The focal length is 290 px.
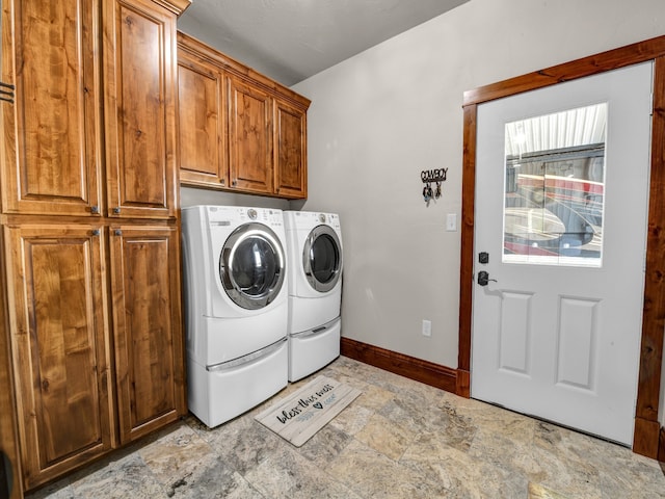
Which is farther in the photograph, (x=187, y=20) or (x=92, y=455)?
(x=187, y=20)

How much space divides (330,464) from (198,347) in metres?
0.96

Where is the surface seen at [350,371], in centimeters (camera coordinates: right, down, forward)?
(15, 102, 239)

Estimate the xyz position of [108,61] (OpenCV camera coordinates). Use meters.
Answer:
(-1.07, -0.90, 1.37)

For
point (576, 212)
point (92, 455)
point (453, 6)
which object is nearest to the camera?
point (92, 455)

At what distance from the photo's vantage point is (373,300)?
8.11 ft

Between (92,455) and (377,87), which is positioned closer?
(92,455)

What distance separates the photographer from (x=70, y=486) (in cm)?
131

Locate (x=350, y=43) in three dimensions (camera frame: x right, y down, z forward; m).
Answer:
(0.15, -1.66, 2.30)

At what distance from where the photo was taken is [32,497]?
49.7 inches

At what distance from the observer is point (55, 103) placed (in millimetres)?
1226

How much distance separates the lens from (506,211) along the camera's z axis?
1.83 m

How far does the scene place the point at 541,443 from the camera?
1.56 m

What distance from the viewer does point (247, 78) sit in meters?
2.30

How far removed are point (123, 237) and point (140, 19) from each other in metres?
1.13

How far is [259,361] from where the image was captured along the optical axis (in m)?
1.88

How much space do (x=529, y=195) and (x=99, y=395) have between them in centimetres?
259

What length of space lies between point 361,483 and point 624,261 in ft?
5.74

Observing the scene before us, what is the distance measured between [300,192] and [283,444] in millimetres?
2084

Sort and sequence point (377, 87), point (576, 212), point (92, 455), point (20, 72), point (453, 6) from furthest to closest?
point (377, 87) → point (453, 6) → point (576, 212) → point (92, 455) → point (20, 72)

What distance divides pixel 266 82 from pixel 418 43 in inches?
48.8

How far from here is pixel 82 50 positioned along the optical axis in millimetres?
1294
